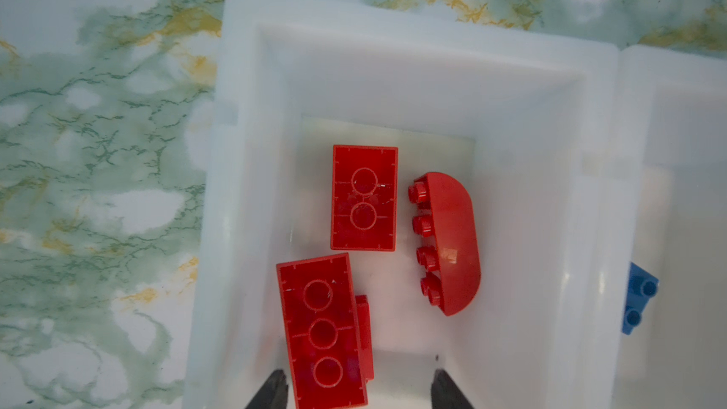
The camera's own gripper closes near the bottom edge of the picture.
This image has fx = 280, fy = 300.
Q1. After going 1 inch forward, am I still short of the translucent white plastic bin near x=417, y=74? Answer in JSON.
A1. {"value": true}

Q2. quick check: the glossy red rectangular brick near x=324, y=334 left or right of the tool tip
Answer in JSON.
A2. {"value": "left"}

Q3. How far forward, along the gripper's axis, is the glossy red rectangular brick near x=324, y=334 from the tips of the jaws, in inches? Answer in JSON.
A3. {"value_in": 1.2}

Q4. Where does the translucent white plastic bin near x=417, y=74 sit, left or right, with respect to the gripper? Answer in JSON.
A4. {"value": "right"}

